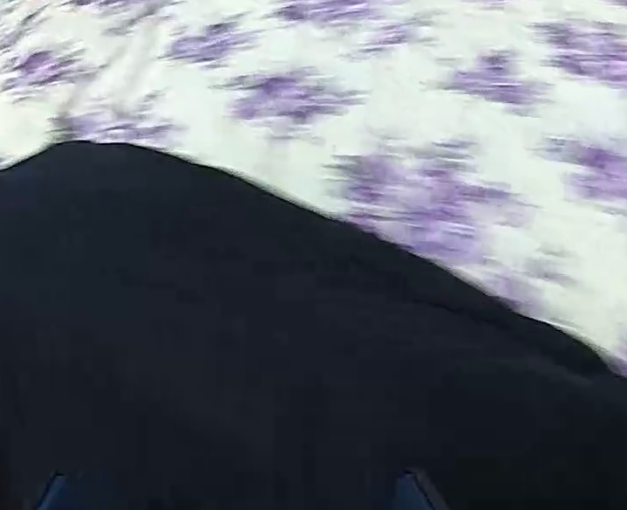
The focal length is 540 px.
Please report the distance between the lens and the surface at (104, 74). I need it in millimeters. 299 millimeters, roughly.
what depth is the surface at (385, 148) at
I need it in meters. The depth is 0.247 meters.
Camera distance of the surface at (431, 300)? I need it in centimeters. Estimated at 19.0 centimeters.
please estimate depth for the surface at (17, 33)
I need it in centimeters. Roughly 33.4 centimeters from the viewpoint.
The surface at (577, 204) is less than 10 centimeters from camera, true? no
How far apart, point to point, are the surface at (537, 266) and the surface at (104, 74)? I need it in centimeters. The distance is about 26.1 centimeters.
